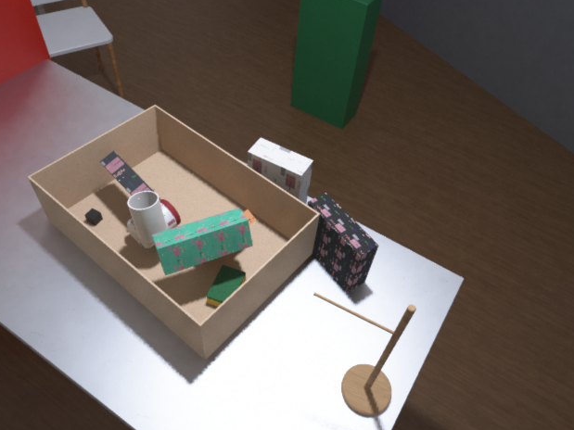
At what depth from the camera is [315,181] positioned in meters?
2.762

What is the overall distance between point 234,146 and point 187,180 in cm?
149.4

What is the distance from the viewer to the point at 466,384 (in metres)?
2.054

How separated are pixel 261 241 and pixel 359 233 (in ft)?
0.971

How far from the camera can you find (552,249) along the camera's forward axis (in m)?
2.566

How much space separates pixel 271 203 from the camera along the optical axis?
4.191ft

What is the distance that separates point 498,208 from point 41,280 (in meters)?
2.396

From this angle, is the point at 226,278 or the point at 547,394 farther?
the point at 547,394

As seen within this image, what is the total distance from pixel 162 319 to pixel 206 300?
11.4cm

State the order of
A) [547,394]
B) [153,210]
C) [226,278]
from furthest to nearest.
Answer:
[547,394] > [226,278] > [153,210]

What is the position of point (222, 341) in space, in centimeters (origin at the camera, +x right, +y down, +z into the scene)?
(-15.0, 29.3, 110.8)

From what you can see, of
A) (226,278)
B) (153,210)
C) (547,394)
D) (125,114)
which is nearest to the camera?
(153,210)

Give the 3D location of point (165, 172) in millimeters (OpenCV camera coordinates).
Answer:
(-366, -127, 1446)

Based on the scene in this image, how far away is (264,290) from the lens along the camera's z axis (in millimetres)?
1152

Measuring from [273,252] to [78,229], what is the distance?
1.598ft

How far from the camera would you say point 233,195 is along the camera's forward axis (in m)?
1.385

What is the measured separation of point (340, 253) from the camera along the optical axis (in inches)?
46.05

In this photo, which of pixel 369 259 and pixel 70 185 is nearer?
pixel 369 259

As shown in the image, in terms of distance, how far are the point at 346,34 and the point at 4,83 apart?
1699mm

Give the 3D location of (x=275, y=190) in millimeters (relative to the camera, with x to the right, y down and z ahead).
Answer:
(-29, -63, 1227)

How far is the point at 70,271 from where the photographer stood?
3.963 feet

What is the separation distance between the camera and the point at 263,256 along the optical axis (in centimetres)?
127.8
